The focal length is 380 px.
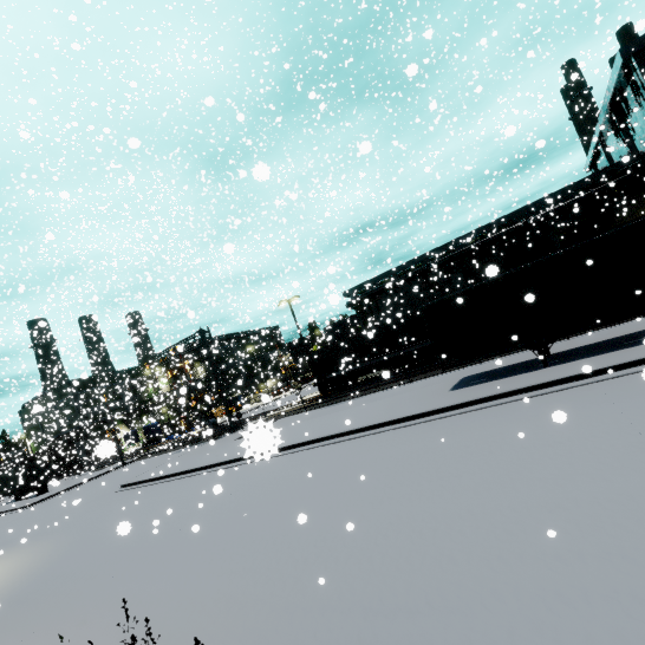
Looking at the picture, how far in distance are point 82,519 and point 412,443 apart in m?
16.5

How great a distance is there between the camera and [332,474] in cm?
1064

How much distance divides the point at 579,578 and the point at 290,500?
7.00m

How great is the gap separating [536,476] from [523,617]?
129 inches

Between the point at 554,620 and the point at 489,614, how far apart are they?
60 centimetres

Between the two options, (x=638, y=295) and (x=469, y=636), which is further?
(x=638, y=295)

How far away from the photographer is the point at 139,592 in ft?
23.7

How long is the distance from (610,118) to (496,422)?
40.2m

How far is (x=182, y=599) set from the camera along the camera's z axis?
20.8 feet

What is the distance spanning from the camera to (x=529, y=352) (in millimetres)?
19439

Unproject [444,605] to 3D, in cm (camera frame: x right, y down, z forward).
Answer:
(139, 325, 422)

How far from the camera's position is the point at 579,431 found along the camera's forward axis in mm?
7816

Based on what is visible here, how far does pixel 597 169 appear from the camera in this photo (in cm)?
5234

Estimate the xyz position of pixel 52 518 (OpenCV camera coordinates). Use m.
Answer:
(-15.64, 11.40, 20.71)

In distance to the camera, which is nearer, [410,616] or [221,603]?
[410,616]

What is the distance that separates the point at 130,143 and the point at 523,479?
8257 mm

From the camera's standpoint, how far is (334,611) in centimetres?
475

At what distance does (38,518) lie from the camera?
22.7 metres

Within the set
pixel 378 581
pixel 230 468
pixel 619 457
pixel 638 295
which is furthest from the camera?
pixel 230 468

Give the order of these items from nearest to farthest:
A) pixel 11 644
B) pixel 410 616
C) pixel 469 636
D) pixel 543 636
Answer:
1. pixel 543 636
2. pixel 469 636
3. pixel 410 616
4. pixel 11 644

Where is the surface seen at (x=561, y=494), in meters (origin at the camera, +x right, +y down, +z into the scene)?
(3.59, 2.62, 5.73)

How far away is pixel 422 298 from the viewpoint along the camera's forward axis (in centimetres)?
4560
